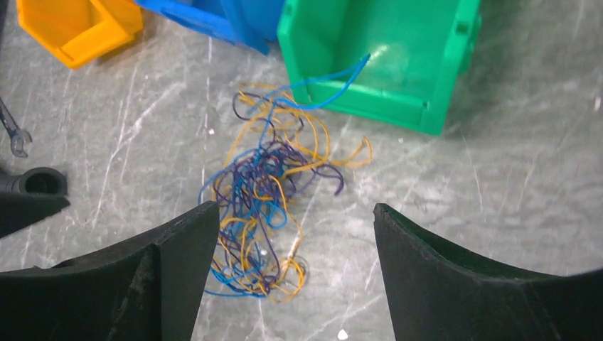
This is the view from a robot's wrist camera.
**how far left or right do the fingers have to go to be in line with the orange bin @ (51, 21)**
Left: 12.4 inches.

**Is the blue bin @ (239, 21) at a distance of less than 10 inches from the tips of the gripper fingers?**
Yes.

**How far in front of the end effector tip, along its axis, is the orange bin @ (51, 21)?**
11.9 inches.

